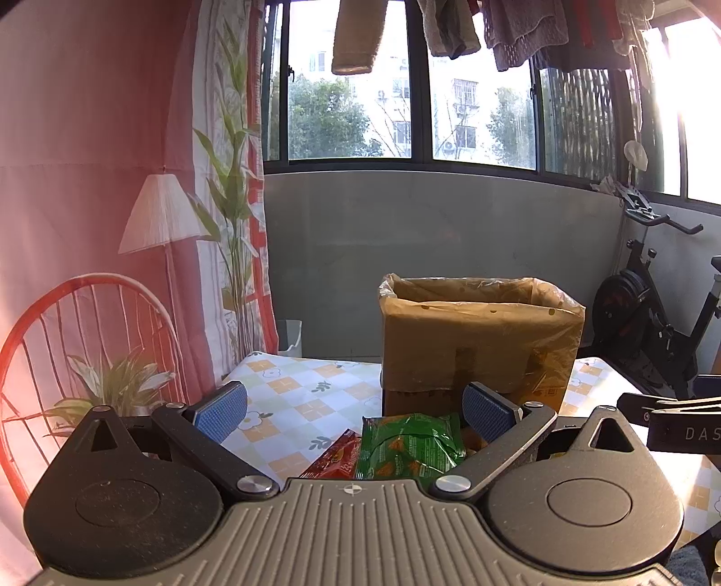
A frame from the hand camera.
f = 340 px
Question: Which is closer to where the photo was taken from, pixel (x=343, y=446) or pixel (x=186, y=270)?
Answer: Pixel (x=343, y=446).

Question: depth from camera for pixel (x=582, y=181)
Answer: About 162.4 cm.

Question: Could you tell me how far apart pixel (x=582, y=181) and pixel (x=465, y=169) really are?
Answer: About 82.0 cm.

